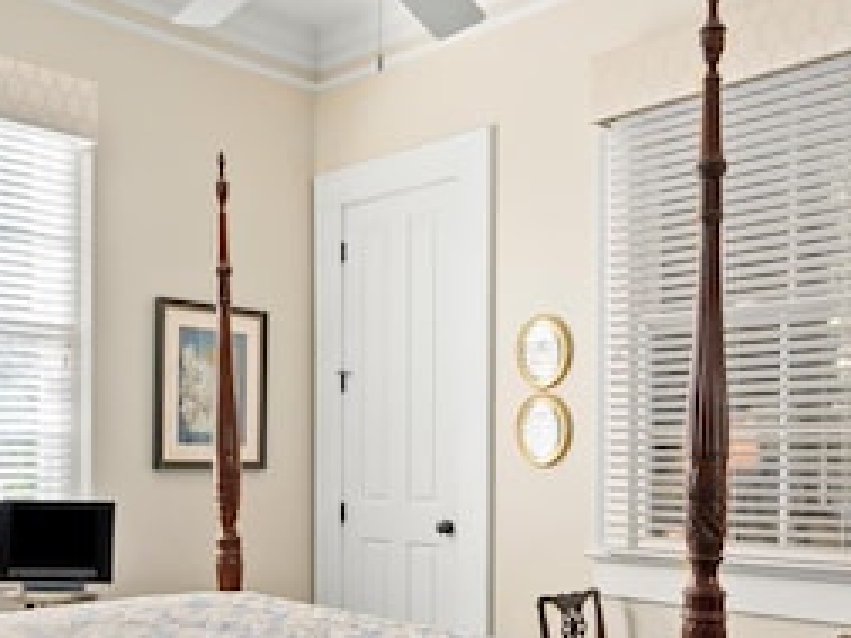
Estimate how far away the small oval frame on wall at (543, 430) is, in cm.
418.8
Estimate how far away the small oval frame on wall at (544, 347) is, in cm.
419.5
